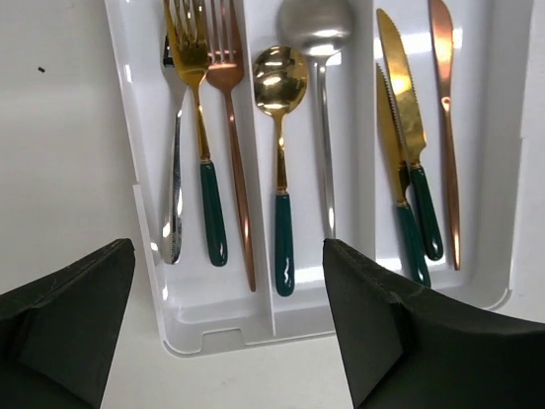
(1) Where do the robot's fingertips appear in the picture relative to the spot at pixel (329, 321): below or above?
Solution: Above
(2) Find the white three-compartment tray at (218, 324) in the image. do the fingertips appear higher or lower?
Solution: Higher
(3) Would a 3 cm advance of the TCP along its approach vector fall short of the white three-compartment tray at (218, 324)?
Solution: Yes
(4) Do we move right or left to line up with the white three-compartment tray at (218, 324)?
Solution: left
